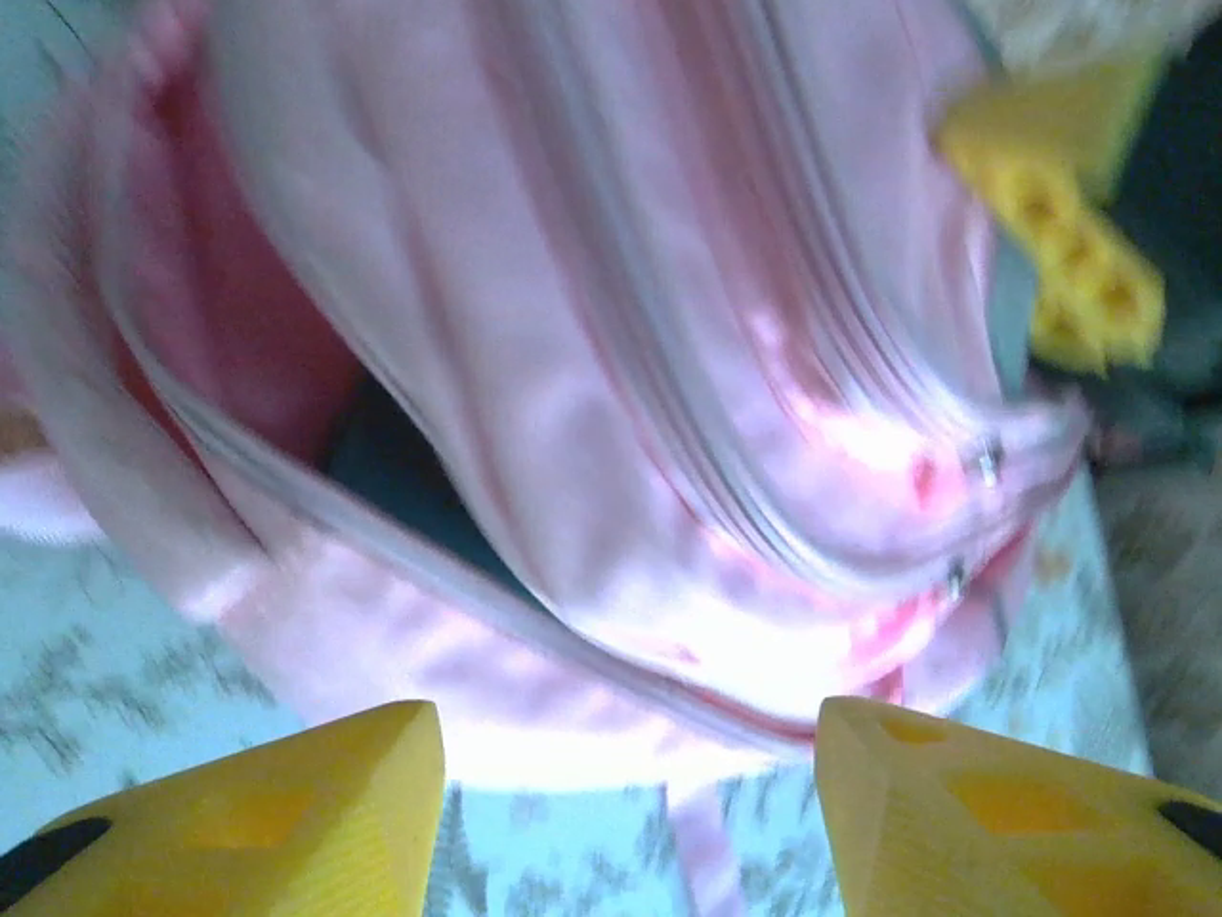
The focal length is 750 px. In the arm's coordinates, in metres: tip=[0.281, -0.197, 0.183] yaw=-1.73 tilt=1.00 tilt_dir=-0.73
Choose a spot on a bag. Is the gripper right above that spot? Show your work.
Bag: pixel (652, 256)
Spot straight below the gripper: (262, 725)
Error right in the picture ~ 0.022 m
Error up in the picture ~ 0.089 m
Picture right, in the arm's axes = (cos(yaw), sin(yaw)) = (cos(-1.73), sin(-1.73)) = (-0.159, -0.987)
Picture up, in the arm's axes = (-sin(yaw), cos(yaw)) = (0.987, -0.159)
Move = error right * picture right + error up * picture up = 0.022 * (-0.159, -0.987) + 0.089 * (0.987, -0.159) = (0.084, -0.036) m
Target = tip + move = (0.281, -0.197) + (0.084, -0.036) = (0.365, -0.233) m
Length of the move = sqrt(0.084**2 + (-0.036)**2) = 0.091 m
Lined up (within 0.02 m)? 0.091 >= 0.02, so no
